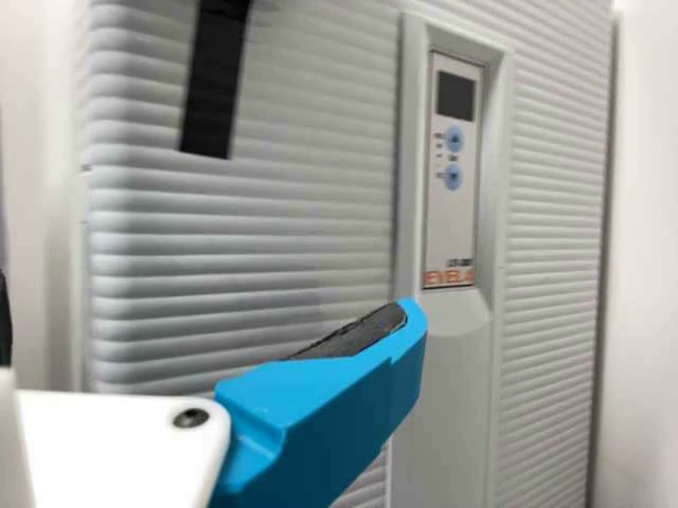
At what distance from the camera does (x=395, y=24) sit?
6.74 inches

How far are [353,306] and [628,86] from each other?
18.0 cm

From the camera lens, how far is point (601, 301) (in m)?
0.239

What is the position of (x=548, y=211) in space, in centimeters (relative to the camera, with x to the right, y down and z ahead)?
(9.3, -1.9, 21.2)

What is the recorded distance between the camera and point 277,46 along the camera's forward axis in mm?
150

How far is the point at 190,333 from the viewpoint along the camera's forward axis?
14.6cm

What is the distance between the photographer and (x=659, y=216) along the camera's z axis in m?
0.229

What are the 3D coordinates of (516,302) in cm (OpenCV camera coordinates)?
(7.7, 2.1, 20.7)

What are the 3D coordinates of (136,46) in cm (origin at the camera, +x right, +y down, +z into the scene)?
(-5.4, -5.6, 12.9)

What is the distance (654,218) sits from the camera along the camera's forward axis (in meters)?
0.230

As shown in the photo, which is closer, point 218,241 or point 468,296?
point 218,241

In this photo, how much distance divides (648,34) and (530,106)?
84mm

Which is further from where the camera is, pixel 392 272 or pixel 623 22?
pixel 623 22

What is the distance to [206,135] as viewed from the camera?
143mm

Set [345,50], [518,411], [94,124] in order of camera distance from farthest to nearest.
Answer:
1. [518,411]
2. [345,50]
3. [94,124]

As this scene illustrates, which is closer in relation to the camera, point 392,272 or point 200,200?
point 200,200

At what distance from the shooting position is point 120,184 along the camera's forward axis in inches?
5.30

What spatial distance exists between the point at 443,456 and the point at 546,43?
0.178m

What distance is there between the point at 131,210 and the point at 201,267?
26mm

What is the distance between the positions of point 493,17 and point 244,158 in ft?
0.391

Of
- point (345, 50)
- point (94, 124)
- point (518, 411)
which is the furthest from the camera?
point (518, 411)

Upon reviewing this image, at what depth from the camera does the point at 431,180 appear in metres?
0.185

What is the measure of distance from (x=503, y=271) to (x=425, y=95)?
0.259ft
